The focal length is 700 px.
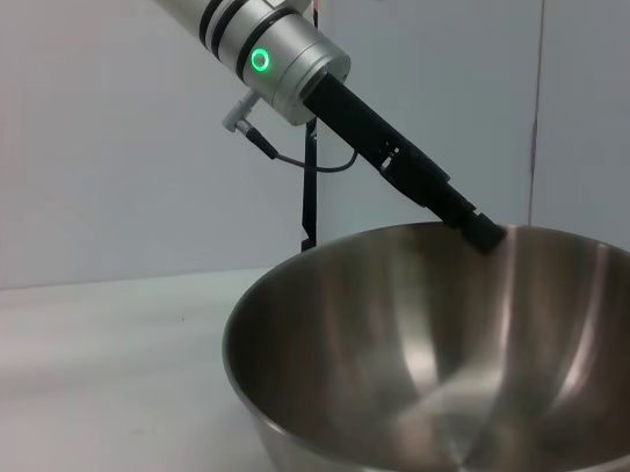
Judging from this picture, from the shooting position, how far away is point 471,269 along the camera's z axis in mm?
426

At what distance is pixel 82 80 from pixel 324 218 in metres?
0.373

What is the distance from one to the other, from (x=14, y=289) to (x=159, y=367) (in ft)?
1.100

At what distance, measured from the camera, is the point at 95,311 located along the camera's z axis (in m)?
0.727

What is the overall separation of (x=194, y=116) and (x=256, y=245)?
196mm

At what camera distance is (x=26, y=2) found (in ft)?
2.476

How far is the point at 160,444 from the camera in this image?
41.9 cm

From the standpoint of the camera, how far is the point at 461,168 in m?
0.753

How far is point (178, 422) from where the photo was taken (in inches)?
17.75

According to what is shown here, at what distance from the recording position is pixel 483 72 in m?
0.714

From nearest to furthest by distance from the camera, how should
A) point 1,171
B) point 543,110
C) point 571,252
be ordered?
point 571,252, point 543,110, point 1,171

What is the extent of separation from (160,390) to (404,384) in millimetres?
188

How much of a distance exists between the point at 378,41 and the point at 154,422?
1.868 feet

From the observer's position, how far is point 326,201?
99.3cm

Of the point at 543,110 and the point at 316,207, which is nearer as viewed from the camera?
the point at 543,110

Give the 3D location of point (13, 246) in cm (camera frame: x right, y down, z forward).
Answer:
(-33.5, 1.1, 79.8)

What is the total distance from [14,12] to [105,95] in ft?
0.408

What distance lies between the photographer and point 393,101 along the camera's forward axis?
0.841m

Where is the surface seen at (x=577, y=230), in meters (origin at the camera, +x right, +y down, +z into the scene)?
(0.237, -0.005, 0.633)

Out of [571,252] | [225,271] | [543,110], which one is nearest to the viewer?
[571,252]

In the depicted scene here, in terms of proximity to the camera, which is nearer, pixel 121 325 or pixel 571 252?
pixel 571 252

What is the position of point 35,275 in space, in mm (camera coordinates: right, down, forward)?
(-319, 45, 818)

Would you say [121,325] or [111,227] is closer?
[121,325]
